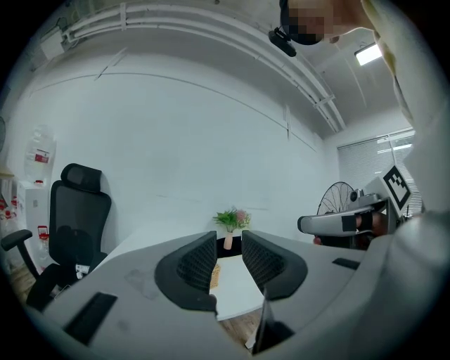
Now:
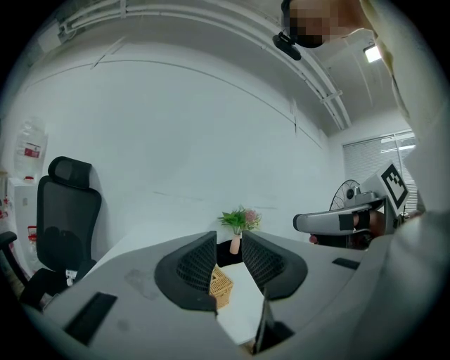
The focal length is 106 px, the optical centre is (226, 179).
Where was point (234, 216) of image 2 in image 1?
[227, 215]
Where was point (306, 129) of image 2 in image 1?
[299, 134]
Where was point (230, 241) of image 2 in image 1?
[224, 238]
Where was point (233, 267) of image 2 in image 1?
[225, 259]
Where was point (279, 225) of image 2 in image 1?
[271, 225]
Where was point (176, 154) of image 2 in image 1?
[176, 162]
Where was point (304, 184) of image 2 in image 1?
[297, 187]
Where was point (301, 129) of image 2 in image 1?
[294, 134]
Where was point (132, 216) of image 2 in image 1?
[138, 215]
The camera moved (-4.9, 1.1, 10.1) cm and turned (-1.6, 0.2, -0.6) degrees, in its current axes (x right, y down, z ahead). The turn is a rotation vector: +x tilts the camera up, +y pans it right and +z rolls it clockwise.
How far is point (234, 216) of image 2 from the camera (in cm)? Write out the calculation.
Match in image 1: (227, 215)
Lens distortion: small
With the camera's turn undone = (227, 215) rotated by (1.6, -0.2, 0.6) degrees = (226, 212)
Shift in x = 226 - 234 = -8 px, too small to triangulate
Depth by eye ~ 62.8 cm
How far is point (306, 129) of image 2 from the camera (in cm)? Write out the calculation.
Match in image 1: (299, 134)
Lens distortion: too large to triangulate
Depth by eye ~ 128.6 cm
